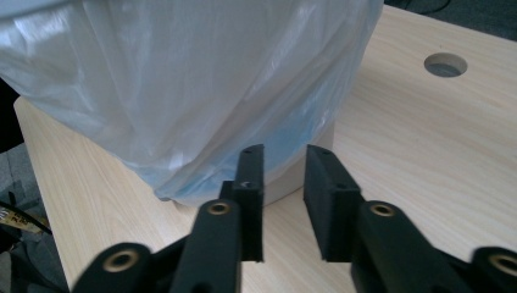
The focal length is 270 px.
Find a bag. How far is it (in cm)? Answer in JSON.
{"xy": [183, 92], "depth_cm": 12.1}
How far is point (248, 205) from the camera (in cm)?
7.8
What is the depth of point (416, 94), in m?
0.334
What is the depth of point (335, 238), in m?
0.079
